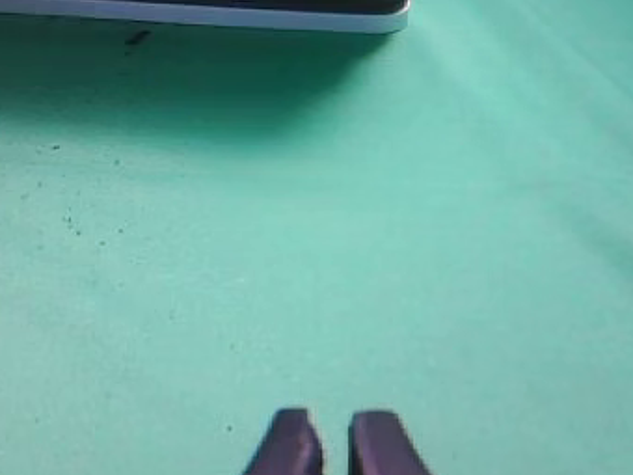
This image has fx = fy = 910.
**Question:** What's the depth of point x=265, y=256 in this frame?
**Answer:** It's roughly 0.351 m from the lens.

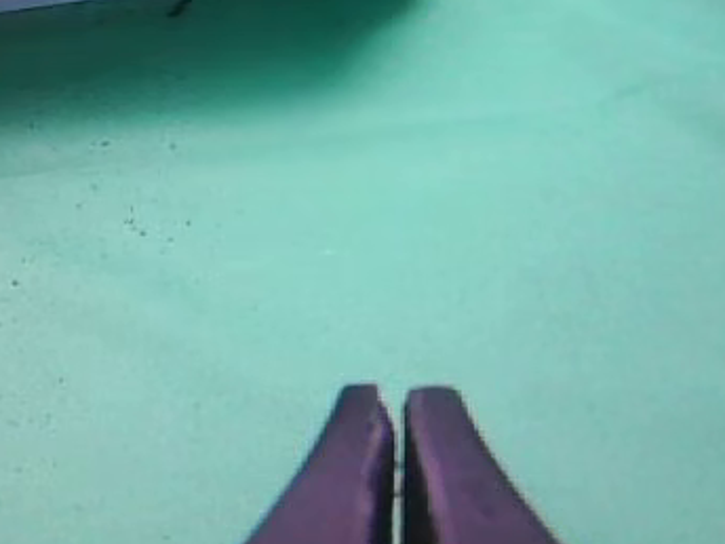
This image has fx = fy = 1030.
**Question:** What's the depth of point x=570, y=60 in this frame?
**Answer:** It's roughly 0.399 m from the lens.

